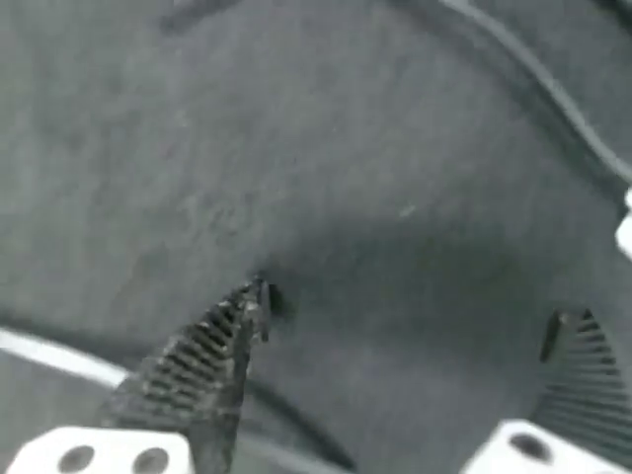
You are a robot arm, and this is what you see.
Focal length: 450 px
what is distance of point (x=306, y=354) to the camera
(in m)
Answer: 0.128 metres.
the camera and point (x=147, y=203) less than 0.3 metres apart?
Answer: Yes.
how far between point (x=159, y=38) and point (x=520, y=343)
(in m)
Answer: 0.124 metres.
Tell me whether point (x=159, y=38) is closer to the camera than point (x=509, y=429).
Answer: No.
